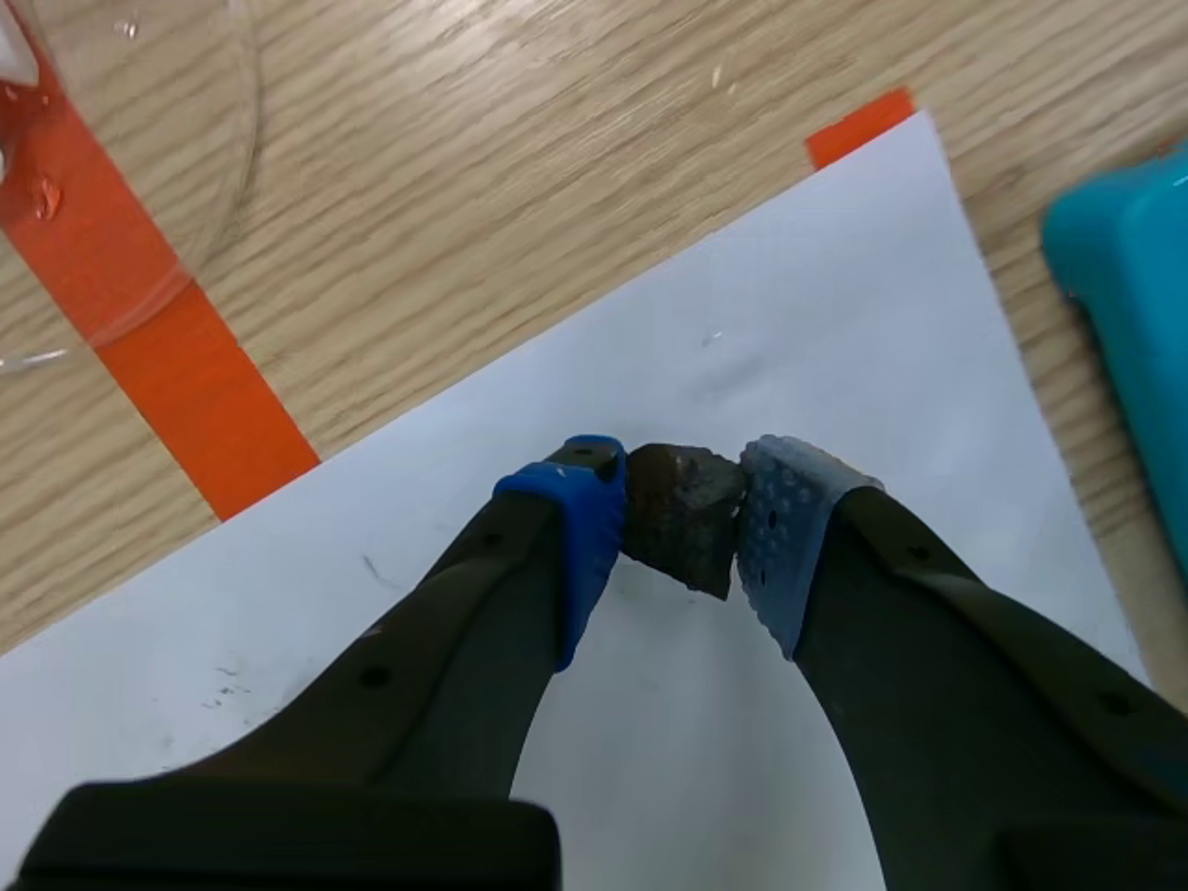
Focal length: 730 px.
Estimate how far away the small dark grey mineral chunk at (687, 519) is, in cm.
14.2
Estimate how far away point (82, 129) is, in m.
0.107
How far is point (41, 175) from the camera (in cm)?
10.7
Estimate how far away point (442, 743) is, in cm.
8.1
